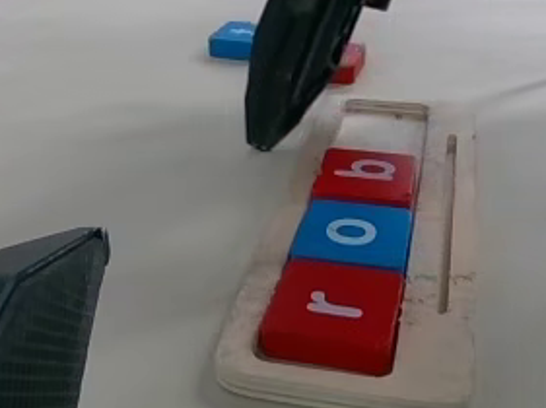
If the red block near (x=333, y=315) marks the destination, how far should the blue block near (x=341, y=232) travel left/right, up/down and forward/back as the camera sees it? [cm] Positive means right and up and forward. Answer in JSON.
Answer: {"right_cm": -0.3, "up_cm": -1.9, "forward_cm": -3.2}
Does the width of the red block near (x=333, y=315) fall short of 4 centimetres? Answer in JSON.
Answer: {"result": true}
